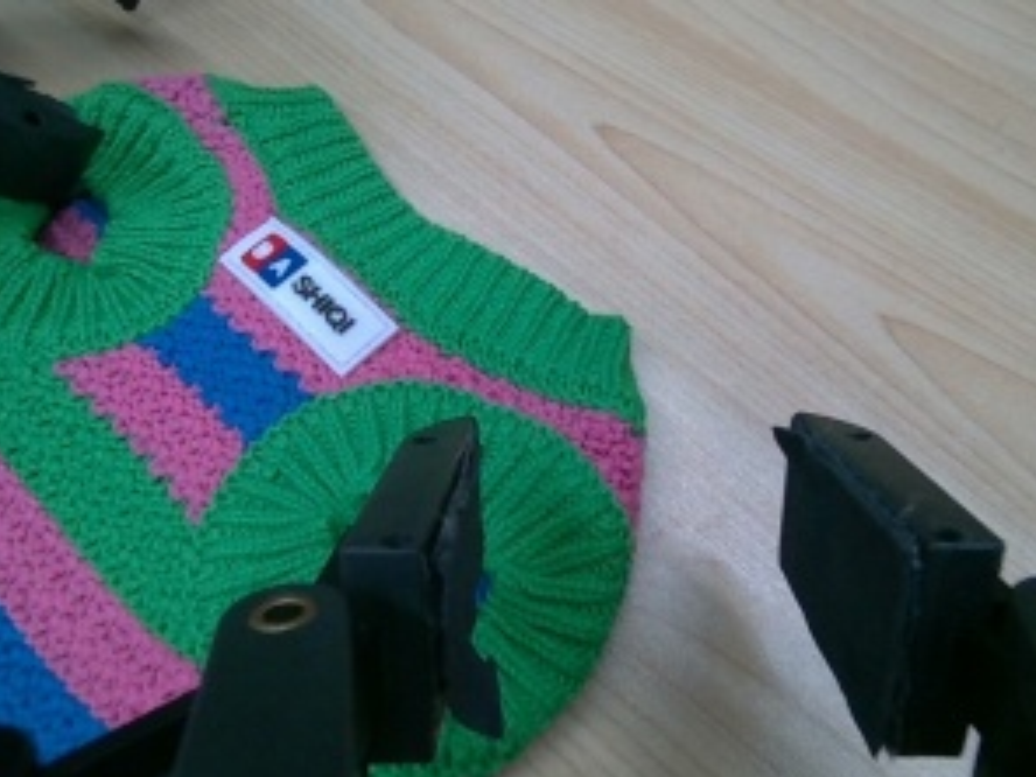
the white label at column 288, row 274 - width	1.4 centimeters
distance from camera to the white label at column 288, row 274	14.9 centimeters
